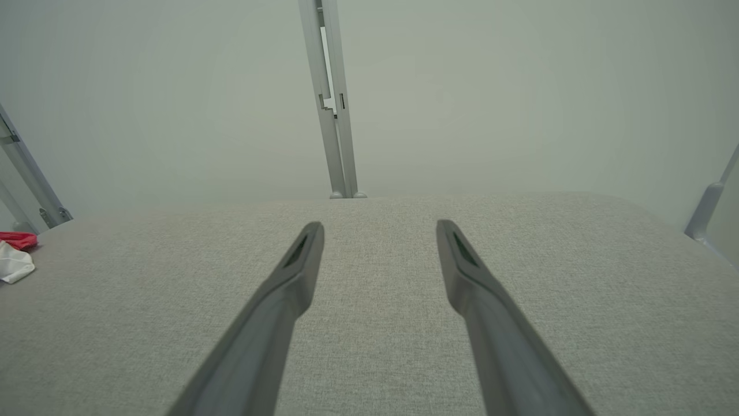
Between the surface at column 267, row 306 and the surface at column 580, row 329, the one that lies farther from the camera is the surface at column 580, row 329.
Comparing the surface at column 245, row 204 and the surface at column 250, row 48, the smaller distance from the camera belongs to the surface at column 245, row 204.
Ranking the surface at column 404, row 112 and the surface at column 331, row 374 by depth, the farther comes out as the surface at column 404, row 112.
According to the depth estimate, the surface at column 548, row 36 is 0.574 m from the camera.
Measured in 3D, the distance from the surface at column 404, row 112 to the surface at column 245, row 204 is 0.414 m.
